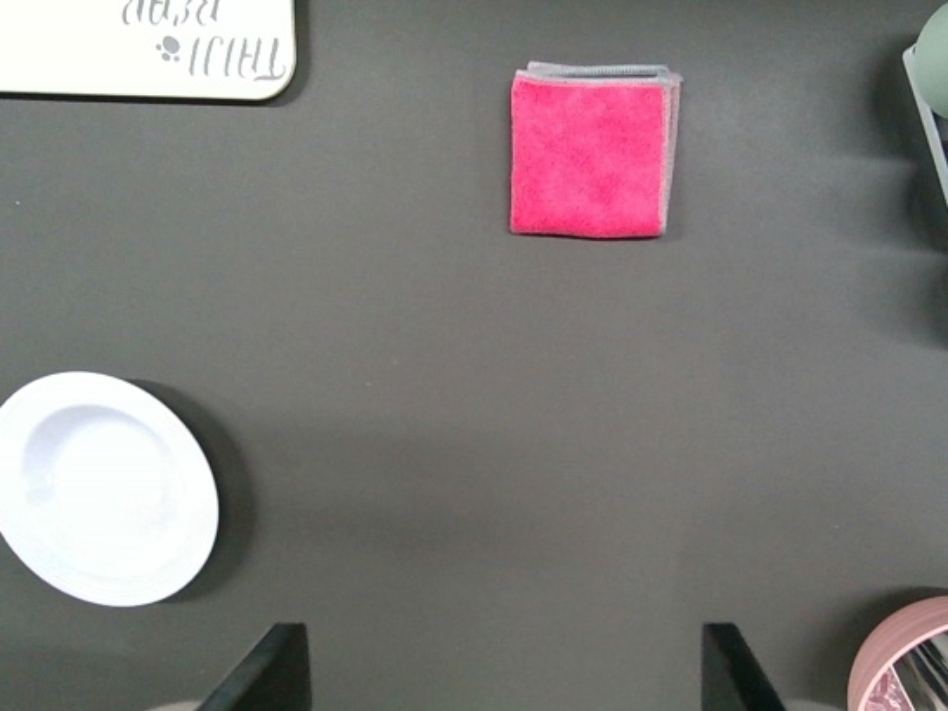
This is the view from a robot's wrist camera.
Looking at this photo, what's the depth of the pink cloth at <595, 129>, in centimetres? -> 49.7
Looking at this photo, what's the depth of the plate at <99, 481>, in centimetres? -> 61.4
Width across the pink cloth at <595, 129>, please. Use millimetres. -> 119
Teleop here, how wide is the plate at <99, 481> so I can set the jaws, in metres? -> 0.223
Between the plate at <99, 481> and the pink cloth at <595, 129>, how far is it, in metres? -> 0.538
